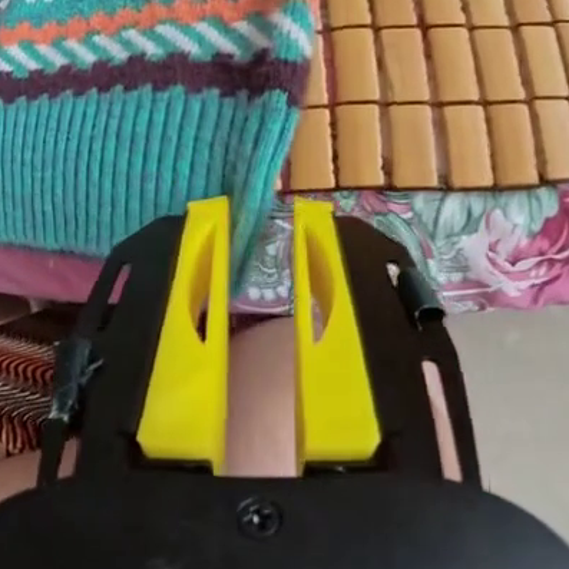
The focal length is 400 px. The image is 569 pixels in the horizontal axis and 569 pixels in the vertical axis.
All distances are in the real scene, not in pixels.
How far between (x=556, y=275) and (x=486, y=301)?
41 millimetres

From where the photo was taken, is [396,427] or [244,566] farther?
[396,427]

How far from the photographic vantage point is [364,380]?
0.074m

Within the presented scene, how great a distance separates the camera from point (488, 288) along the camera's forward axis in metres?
0.202

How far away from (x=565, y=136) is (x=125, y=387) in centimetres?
20.6

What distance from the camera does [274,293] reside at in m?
0.201

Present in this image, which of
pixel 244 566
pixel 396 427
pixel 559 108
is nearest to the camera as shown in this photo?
pixel 244 566

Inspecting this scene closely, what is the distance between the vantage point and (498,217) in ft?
0.581

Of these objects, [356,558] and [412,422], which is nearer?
[356,558]

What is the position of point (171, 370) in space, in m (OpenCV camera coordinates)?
(-0.021, 0.017, 0.074)

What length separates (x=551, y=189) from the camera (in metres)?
0.166

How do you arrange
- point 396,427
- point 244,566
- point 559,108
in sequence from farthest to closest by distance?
point 559,108 > point 396,427 > point 244,566

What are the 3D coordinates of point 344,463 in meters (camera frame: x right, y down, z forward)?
(0.010, 0.030, 0.065)

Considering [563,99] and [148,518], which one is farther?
[563,99]

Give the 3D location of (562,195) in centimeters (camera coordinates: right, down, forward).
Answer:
(13.6, -3.7, 16.6)

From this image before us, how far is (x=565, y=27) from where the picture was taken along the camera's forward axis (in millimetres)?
150

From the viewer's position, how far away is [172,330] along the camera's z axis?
0.080 metres

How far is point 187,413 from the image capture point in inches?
2.68

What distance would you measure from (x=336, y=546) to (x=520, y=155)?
0.595ft

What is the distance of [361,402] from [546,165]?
161 millimetres

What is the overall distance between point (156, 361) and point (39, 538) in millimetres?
38

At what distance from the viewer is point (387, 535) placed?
4.9cm
